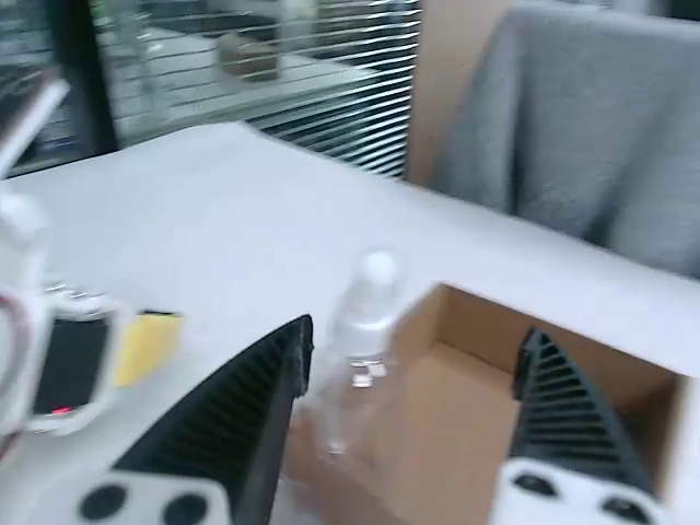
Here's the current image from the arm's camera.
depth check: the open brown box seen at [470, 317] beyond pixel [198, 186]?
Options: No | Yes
No
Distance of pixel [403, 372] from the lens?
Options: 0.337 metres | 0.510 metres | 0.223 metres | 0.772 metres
0.337 metres
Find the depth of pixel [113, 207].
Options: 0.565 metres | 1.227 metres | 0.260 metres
0.565 metres
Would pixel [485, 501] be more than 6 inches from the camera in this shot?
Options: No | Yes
Yes
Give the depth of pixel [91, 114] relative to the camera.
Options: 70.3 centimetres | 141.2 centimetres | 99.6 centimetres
70.3 centimetres
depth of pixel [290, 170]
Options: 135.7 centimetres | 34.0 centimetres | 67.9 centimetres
67.9 centimetres
